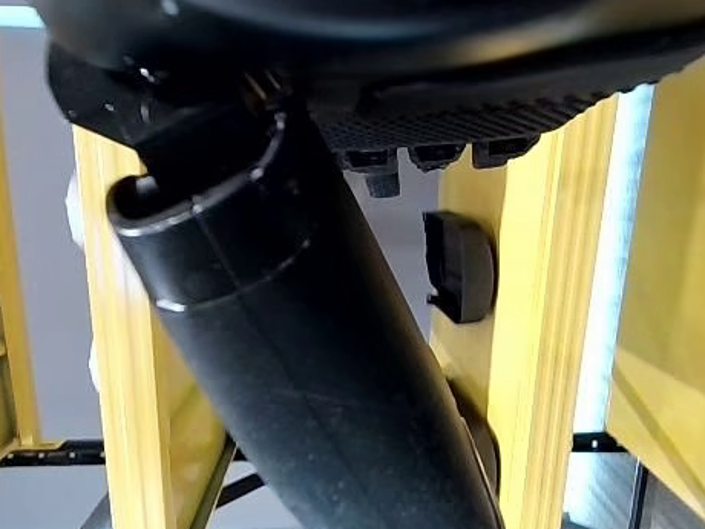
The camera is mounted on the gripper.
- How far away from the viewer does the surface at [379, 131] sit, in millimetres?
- Roughly 78 millimetres from the viewpoint.
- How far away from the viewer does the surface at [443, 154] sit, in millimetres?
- Roughly 113 millimetres from the viewpoint.
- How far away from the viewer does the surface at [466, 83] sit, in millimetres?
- Roughly 60 millimetres from the viewpoint.
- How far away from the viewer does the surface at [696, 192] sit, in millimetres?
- Roughly 691 millimetres from the viewpoint.
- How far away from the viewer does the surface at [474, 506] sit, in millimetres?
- Roughly 90 millimetres from the viewpoint.
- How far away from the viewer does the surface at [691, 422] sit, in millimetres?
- Roughly 689 millimetres from the viewpoint.
